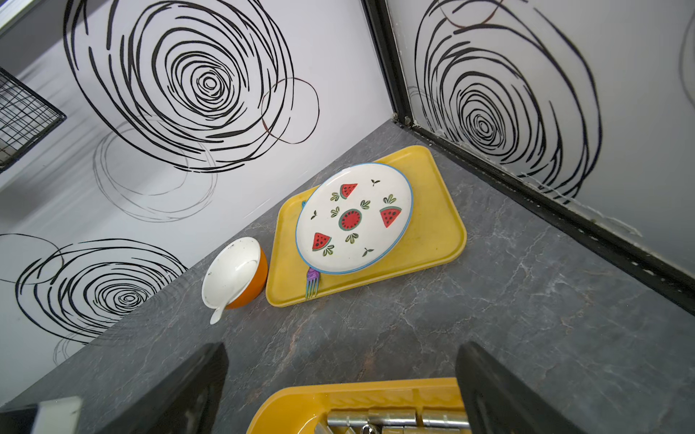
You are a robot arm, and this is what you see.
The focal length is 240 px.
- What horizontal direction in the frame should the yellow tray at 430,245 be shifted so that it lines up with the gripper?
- Left.
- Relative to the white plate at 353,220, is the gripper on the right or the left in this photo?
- Left.
